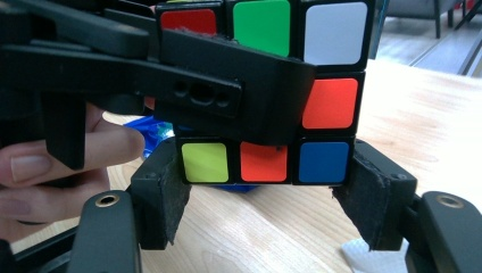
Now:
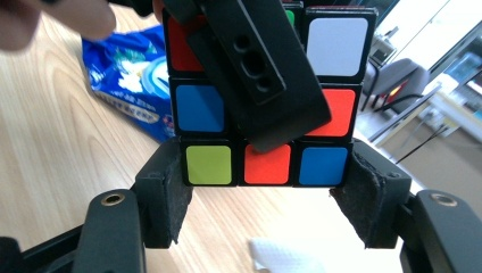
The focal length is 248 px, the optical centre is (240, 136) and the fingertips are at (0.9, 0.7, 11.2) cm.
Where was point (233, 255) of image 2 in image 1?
[326, 270]
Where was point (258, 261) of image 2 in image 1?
[357, 268]
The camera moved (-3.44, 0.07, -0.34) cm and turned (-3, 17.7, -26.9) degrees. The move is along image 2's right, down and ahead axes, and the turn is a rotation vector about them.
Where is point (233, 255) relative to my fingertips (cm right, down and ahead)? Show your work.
Match in image 1: (326, 270)
Lens distortion: small
With the camera's turn undone = (326, 270) rotated by (3, -17.7, 26.9) degrees = (185, 258)
Disparity in x = 185 - 233 = -48 px
Pixels from centre = 185 - 240 = -55 px
Depth = (focal length * move right - pixels from centre * move ahead) / disparity = (248 * (-3.44) - (-55) * (-0.34)) / (-48) = (-853.12 - 18.7) / (-48) = -871.82 / (-48) = 18.2 cm
Right of the camera = (x - centre x) * depth / focal length = (233 - 240) * 18.2 / 248 = -0.5 cm
Down from the camera = (y - centre y) * depth / focal length = (255 - 136) * 18.2 / 248 = 8.7 cm
From the fingertips = (right, down, depth) - fingertips = (-0.5, 8.7, 18.2) - (0.9, 0.7, 11.2) = (-1.4, 8.0, 7.0) cm
Between the fingers? no
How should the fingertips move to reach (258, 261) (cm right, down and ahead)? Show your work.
Match in image 1: (357, 268)
Lens distortion: small
With the camera's turn undone = (357, 268) rotated by (3, -17.7, 26.9) degrees = (212, 264)
Disparity in x = 212 - 258 = -46 px
Pixels from centre = 212 - 240 = -28 px
Depth = (focal length * move right - pixels from centre * move ahead) / disparity = (248 * (-3.44) - (-28) * (-0.34)) / (-46) = (-853.12 - 9.52) / (-46) = -862.64 / (-46) = 18.8 cm
Right of the camera = (x - centre x) * depth / focal length = (258 - 240) * 18.8 / 248 = 1.4 cm
Down from the camera = (y - centre y) * depth / focal length = (261 - 136) * 18.8 / 248 = 9.5 cm
From the fingertips = (right, down, depth) - fingertips = (1.4, 9.5, 18.8) - (0.9, 0.7, 11.2) = (0.5, 8.8, 7.6) cm
Between the fingers? no
